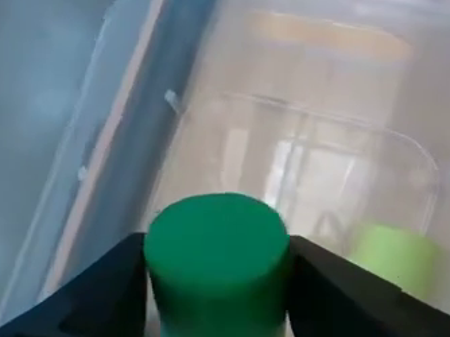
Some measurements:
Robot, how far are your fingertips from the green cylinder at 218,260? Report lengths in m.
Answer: 0.023
